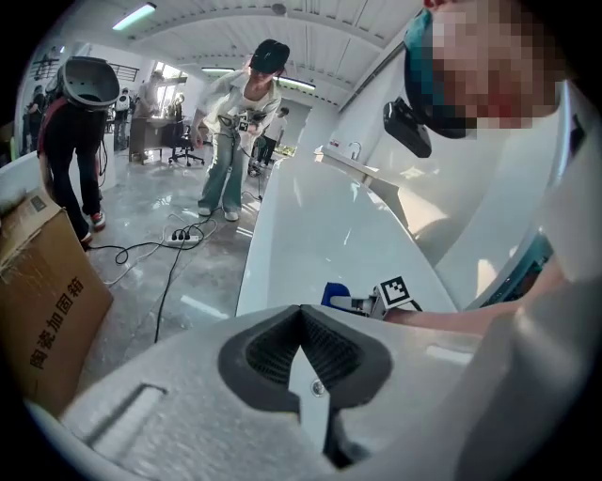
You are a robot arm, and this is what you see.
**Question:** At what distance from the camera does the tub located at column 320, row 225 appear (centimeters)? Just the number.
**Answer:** 82.4

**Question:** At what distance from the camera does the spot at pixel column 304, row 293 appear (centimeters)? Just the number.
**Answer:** 67.7

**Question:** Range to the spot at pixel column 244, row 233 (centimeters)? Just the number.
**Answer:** 106.9

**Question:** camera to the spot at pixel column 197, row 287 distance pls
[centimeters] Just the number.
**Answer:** 59.8

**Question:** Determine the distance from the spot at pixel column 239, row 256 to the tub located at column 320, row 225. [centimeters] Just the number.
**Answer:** 54.4

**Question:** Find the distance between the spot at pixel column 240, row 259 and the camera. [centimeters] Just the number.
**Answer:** 85.0

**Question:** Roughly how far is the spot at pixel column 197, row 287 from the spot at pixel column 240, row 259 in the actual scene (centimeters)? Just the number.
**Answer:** 30.7

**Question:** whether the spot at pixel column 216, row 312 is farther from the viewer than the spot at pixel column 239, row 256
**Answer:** No.

